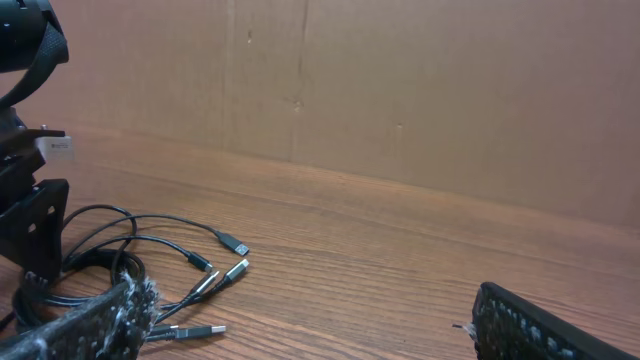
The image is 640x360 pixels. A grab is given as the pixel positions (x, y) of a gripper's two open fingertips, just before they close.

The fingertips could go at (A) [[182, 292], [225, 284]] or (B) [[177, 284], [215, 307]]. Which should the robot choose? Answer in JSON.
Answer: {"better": "B", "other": "blocked"}

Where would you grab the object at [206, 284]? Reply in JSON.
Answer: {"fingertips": [[183, 289], [208, 302]]}

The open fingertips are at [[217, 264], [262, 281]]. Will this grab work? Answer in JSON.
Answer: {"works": true}

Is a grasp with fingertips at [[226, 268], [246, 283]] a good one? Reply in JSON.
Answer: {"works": true}

